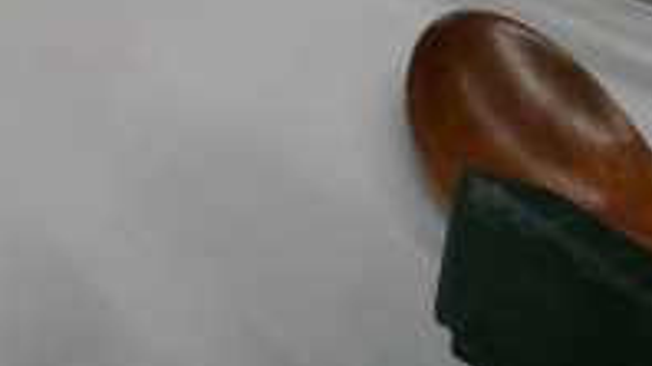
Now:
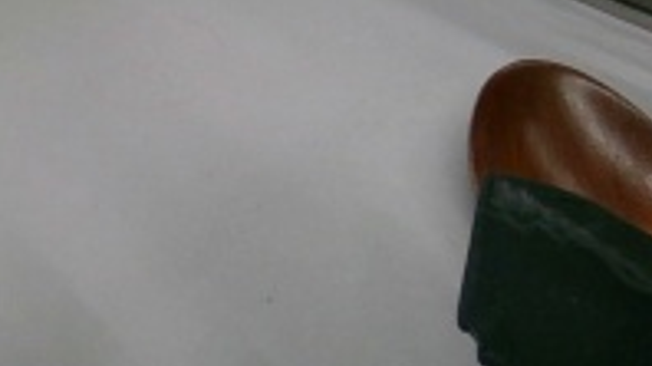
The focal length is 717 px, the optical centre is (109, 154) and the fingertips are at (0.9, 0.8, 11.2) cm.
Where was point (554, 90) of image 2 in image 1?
[489, 38]
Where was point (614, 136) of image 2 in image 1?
[545, 81]
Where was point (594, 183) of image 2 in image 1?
[527, 127]
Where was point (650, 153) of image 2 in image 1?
[579, 96]
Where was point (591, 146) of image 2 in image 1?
[523, 91]
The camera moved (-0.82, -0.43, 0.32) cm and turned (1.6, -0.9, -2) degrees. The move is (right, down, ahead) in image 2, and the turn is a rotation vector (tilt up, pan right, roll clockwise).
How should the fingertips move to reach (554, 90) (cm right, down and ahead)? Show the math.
In image 1: (489, 38)
Lens distortion: small
Without the rotation = (489, 38) rotated by (-1.6, 0.9, 2) degrees = (506, 71)
Parallax in x = 506 − 554 = -48 px
Pixels from centre = 506 − 109 = 397 px
Depth = (focal length × move right − pixels from centre × move ahead) ÷ parallax = (717 × (-0.82) − 397 × 0.32) ÷ (-48) = (-587.94 − 127.04) ÷ (-48) = -714.98 ÷ (-48) = 14.9 cm
Right of the camera = (x − centre x) × depth ÷ focal length = (554 − 109) × 14.9 ÷ 717 = 9.2 cm
Down from the camera = (y − centre y) × depth ÷ focal length = (90 − 154) × 14.9 ÷ 717 = -1.3 cm
From the fingertips = (right, down, depth) − fingertips = (9.2, -1.3, 14.9) − (0.9, 0.8, 11.2) = (8.3, -2.1, 3.7) cm
Between the fingers? no
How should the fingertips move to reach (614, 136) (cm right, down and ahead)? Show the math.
In image 1: (545, 81)
Lens distortion: small
Without the rotation = (545, 81) rotated by (-1.6, 0.9, 2) degrees = (562, 116)
Parallax in x = 562 − 614 = -52 px
Pixels from centre = 562 − 109 = 453 px
Depth = (focal length × move right − pixels from centre × move ahead) ÷ parallax = (717 × (-0.82) − 453 × 0.32) ÷ (-52) = (-587.94 − 144.96) ÷ (-52) = -732.9 ÷ (-52) = 14.1 cm
Right of the camera = (x − centre x) × depth ÷ focal length = (614 − 109) × 14.1 ÷ 717 = 9.9 cm
Down from the camera = (y − centre y) × depth ÷ focal length = (136 − 154) × 14.1 ÷ 717 = -0.4 cm
From the fingertips = (right, down, depth) − fingertips = (9.9, -0.4, 14.1) − (0.9, 0.8, 11.2) = (9.0, -1.2, 2.9) cm
Between the fingers? no
